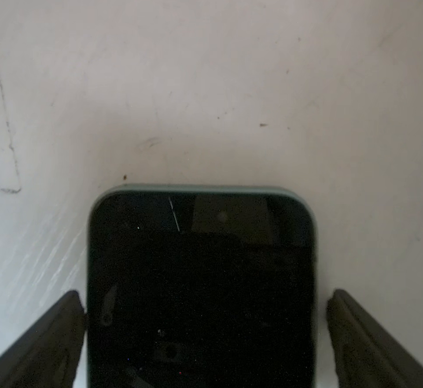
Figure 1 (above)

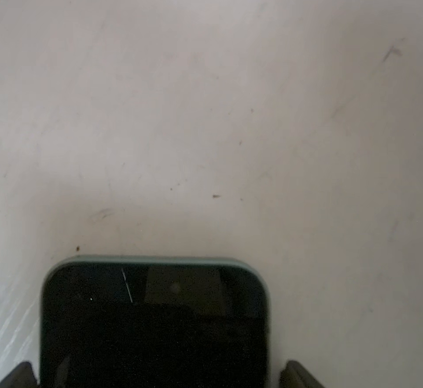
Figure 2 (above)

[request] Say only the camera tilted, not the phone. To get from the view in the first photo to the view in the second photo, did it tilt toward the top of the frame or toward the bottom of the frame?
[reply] Toward the top of the frame
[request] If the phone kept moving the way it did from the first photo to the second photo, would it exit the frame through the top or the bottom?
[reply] The bottom
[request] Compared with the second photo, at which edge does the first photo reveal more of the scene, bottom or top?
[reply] Bottom
